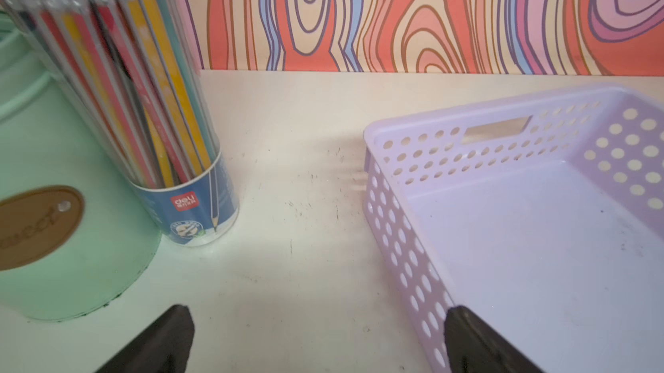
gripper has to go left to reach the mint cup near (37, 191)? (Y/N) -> Y.
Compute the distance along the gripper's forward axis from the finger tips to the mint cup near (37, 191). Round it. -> Roughly 2 in.
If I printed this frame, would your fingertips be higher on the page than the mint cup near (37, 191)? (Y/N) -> N.
